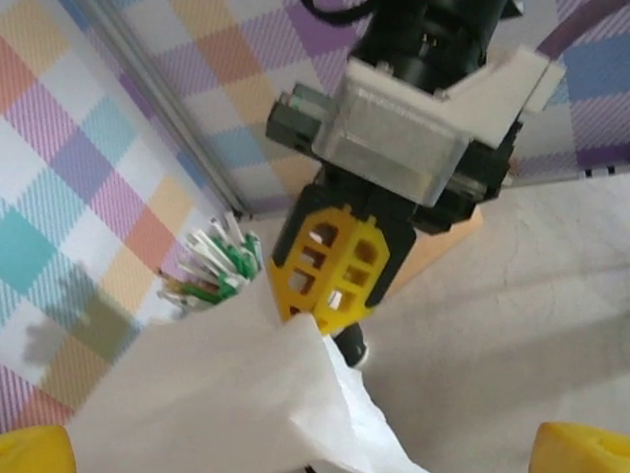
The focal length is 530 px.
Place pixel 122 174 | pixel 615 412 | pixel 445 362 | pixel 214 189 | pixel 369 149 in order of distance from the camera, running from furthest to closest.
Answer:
pixel 214 189, pixel 122 174, pixel 445 362, pixel 615 412, pixel 369 149

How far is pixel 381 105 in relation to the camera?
15.5 cm

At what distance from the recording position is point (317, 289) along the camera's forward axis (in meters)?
0.222

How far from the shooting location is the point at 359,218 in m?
0.215

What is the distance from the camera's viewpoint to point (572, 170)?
86.0 centimetres

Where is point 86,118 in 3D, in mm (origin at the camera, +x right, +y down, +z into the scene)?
(-361, -186, 829)

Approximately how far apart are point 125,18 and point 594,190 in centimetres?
76.9

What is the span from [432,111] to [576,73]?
0.706 meters

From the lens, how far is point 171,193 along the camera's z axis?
0.981 metres

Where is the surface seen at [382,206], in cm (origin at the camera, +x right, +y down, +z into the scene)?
(2.6, -1.2, 21.1)

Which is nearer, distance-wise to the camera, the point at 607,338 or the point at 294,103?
the point at 294,103

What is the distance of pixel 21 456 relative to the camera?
0.076 meters

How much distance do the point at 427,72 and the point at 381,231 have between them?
70mm

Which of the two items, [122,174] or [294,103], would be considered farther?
[122,174]

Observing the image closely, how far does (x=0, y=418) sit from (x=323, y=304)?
62.9cm

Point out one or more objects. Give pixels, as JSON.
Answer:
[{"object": "napkin", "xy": [236, 428]}]

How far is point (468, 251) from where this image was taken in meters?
0.770

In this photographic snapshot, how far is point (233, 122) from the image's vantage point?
0.981 meters
